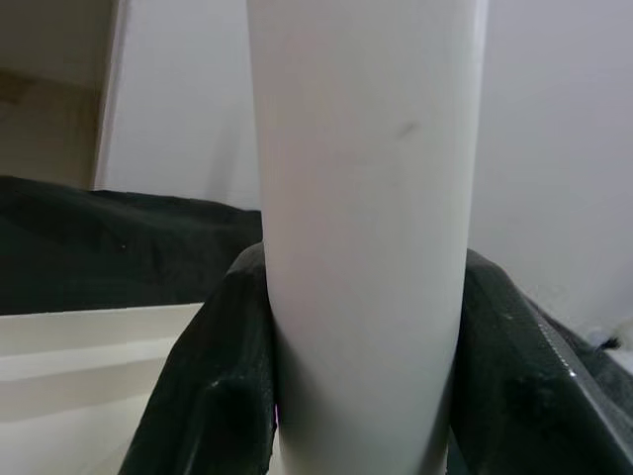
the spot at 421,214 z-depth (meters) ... 0.057
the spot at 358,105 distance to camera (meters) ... 0.054
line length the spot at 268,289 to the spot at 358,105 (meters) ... 0.033
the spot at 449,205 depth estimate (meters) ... 0.059
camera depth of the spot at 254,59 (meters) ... 0.061
